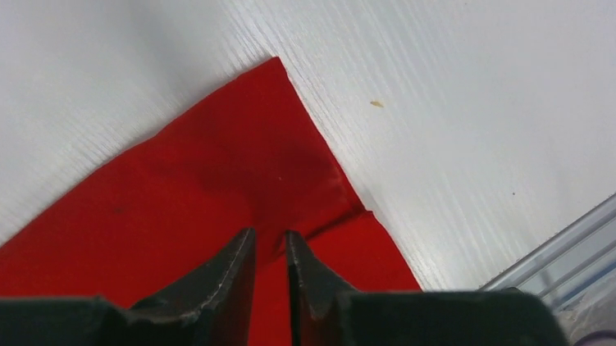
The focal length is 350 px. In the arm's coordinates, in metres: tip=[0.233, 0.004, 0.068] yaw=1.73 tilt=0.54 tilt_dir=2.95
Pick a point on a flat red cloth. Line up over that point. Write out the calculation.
Flat red cloth: at (212, 188)
Going straight down, the gripper lands at: (255, 192)
Gap right in the picture ≈ -0.024 m
Gap up in the picture ≈ 0.004 m
Picture right, in the arm's axes = (cos(yaw), sin(yaw)) = (cos(1.73), sin(1.73)) = (-0.159, 0.987)
Picture up, in the arm's axes = (-sin(yaw), cos(yaw)) = (-0.987, -0.159)
Move = gap right * picture right + gap up * picture up = -0.024 * (-0.159, 0.987) + 0.004 * (-0.987, -0.159) = (0.000, -0.024) m
Goal = tip + move = (0.233, 0.004) + (0.000, -0.024) = (0.233, -0.020) m
Distance to move = sqrt(0.000^2 + (-0.024)^2) = 0.024 m
Lined up before the move (within 0.02 m)? 0.024 >= 0.02, so no
